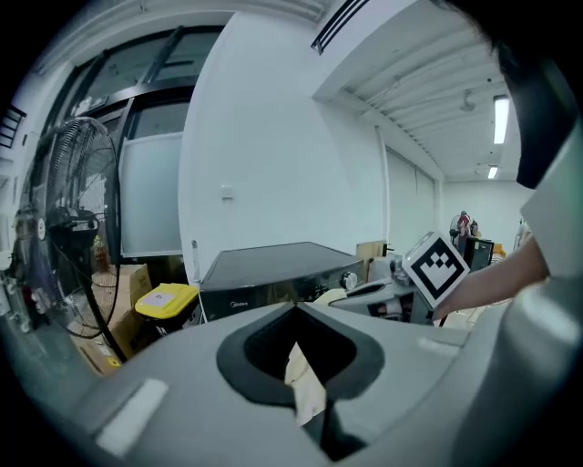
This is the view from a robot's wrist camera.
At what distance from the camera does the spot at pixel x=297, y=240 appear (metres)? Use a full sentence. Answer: Looking through the camera, the spot at pixel x=297, y=240 is about 1.188 metres away.
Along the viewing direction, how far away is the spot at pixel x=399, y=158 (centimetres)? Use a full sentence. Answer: The camera is separated from the spot at pixel x=399, y=158 by 198.9 centimetres.
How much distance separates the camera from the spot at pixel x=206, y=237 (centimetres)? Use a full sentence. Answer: Measured from the camera, the spot at pixel x=206, y=237 is 90.8 centimetres away.
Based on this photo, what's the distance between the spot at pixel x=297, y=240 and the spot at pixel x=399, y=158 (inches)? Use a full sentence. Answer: The estimated distance from the spot at pixel x=399, y=158 to the spot at pixel x=297, y=240 is 101.3 inches.
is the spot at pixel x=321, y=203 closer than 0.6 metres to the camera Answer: no
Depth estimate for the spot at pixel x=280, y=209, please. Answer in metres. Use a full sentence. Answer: Along the camera's viewing axis, the spot at pixel x=280, y=209 is 1.100 metres out.
